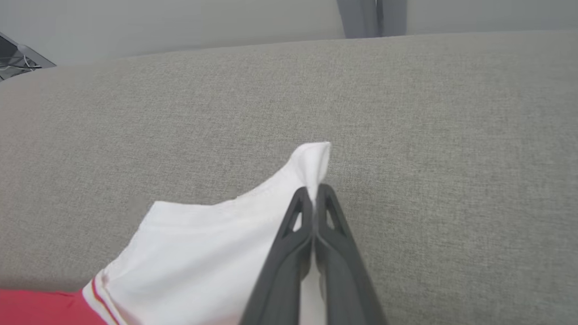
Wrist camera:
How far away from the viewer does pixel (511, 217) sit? approximately 5.2in
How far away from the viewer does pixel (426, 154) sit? approximately 6.4in
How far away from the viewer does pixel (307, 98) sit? approximately 8.4in
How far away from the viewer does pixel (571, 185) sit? approximately 5.1in
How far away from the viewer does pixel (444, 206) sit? approximately 5.7in
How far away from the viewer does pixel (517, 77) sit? approximately 6.6in
